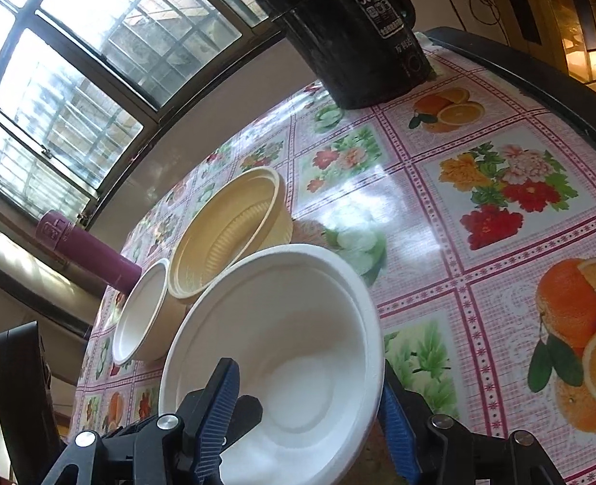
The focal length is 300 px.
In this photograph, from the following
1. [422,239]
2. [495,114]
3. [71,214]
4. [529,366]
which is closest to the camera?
[529,366]

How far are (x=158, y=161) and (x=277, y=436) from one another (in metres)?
1.40

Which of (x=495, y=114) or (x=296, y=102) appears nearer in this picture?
(x=495, y=114)

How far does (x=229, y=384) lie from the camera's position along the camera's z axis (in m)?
0.10

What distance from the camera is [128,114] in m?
1.24

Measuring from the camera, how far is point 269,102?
1.11 metres

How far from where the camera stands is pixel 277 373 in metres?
0.17

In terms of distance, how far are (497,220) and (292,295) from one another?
135mm

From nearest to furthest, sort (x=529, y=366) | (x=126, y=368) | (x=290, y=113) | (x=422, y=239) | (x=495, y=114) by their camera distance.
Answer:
1. (x=529, y=366)
2. (x=422, y=239)
3. (x=495, y=114)
4. (x=126, y=368)
5. (x=290, y=113)

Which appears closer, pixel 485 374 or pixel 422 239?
pixel 485 374

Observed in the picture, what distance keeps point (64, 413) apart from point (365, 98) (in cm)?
242.2

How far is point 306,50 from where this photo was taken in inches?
12.56

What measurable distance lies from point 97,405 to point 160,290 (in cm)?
26.0

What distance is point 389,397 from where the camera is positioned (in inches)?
3.30

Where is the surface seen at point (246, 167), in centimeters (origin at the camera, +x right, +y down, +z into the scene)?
(-7.9, -11.8, 44.9)

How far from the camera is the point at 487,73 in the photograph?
24.6 cm

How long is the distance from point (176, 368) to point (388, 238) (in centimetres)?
16.9

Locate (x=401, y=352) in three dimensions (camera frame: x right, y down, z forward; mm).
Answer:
(57, 58, 146)

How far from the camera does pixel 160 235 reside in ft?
1.79

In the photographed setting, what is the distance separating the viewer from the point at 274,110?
533mm

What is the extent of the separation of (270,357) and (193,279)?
0.13m

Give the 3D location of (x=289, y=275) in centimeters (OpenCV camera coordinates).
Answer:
(-0.4, 1.8, 16.2)
